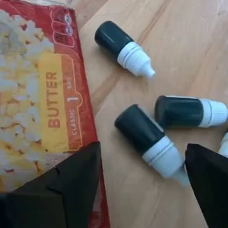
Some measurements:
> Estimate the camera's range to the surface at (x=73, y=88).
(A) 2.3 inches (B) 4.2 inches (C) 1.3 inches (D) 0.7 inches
B
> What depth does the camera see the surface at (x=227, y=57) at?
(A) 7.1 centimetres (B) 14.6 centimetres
B
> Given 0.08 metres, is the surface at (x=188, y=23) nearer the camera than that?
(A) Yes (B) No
B
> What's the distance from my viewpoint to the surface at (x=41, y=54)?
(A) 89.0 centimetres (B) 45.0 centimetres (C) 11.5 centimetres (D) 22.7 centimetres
C
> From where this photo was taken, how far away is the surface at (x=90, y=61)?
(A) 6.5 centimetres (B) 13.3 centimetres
B
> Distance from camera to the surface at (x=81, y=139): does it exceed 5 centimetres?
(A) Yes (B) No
A
